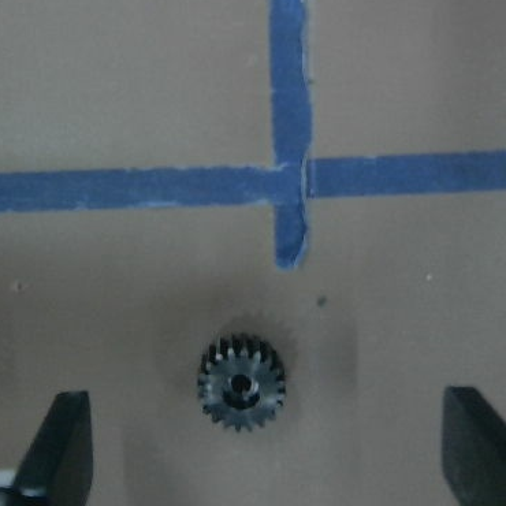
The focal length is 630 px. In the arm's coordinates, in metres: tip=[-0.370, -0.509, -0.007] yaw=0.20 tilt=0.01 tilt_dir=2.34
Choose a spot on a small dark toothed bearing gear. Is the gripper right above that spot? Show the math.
Small dark toothed bearing gear: pixel (240, 384)
Spot straight below the gripper: (263, 407)
Offset right in the image ≈ -0.006 m
Offset up in the image ≈ 0.006 m
Image right, in the arm's axes = (cos(yaw), sin(yaw)) = (cos(0.20), sin(0.20)) = (0.980, 0.199)
Image up, in the arm's axes = (-sin(yaw), cos(yaw)) = (-0.199, 0.980)
Move = offset right × image right + offset up × image up = -0.006 × (0.980, 0.199) + 0.006 × (-0.199, 0.980) = (-0.007, 0.005) m
New position = tip + move = (-0.370, -0.509) + (-0.007, 0.005) = (-0.377, -0.504) m
Length of the move = √((-0.007)² + 0.005²) = 0.009 m
Lined up (within 0.02 m)? 0.009 < 0.02, so yes
